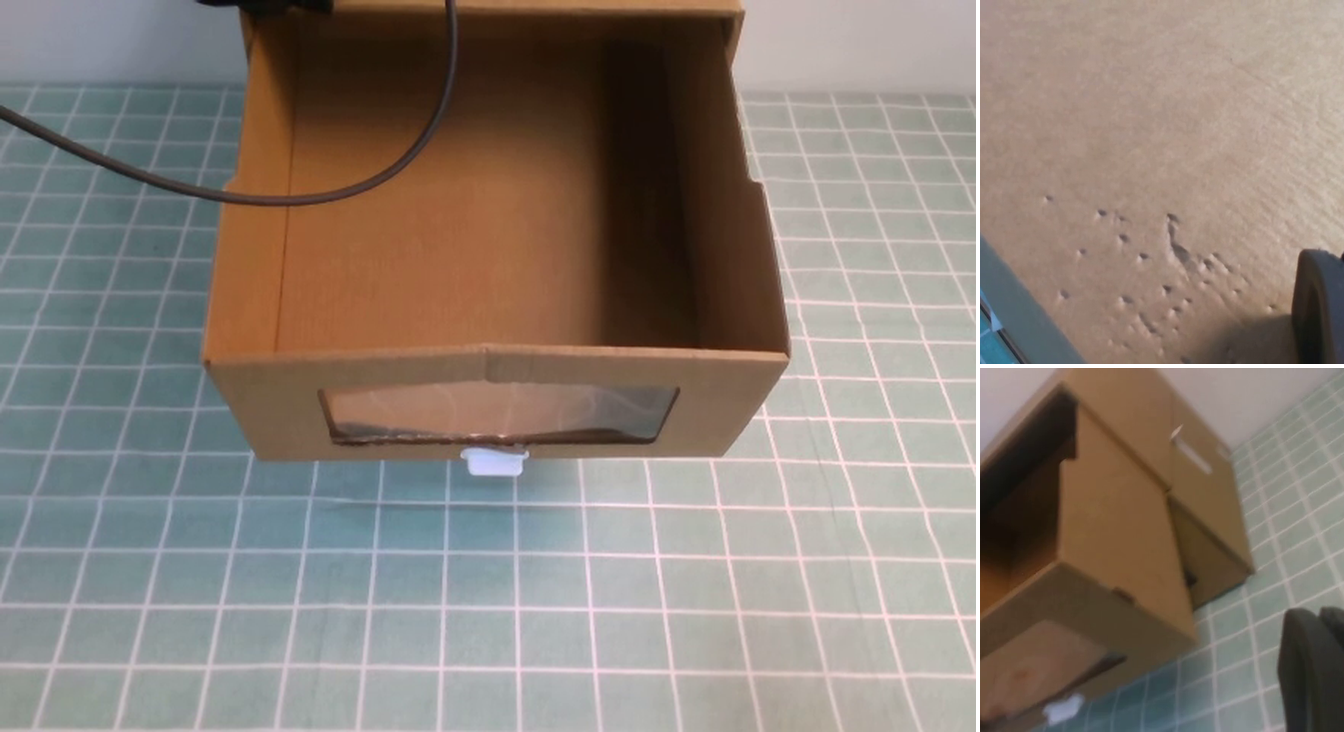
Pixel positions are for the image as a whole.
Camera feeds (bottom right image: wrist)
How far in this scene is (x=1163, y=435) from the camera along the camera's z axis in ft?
1.672

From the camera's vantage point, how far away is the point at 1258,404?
0.734m

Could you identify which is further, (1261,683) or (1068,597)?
(1261,683)

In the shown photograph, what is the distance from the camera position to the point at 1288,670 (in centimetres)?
11.1

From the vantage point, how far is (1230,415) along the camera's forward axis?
0.741 m

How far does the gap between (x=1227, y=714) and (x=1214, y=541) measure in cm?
16.8

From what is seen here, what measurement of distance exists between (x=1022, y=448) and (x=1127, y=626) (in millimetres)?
238

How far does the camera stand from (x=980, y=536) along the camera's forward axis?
554 millimetres

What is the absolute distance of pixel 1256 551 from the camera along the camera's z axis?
20.87 inches

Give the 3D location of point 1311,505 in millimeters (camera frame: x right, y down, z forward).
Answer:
(166, -49, 524)

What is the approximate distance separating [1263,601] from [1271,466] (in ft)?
0.838

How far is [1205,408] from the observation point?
73.0 centimetres

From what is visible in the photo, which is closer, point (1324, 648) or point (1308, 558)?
point (1324, 648)

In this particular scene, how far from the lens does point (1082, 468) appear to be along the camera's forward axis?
1.064 ft

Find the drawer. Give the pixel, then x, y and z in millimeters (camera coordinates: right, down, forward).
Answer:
[1106,541], at (-36, -5, 298)

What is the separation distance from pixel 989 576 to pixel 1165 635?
0.309 meters

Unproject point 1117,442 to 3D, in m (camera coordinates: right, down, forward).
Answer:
(-0.040, -0.095, 0.406)

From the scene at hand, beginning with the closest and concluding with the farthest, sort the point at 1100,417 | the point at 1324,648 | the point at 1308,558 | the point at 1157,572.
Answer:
1. the point at 1324,648
2. the point at 1157,572
3. the point at 1100,417
4. the point at 1308,558
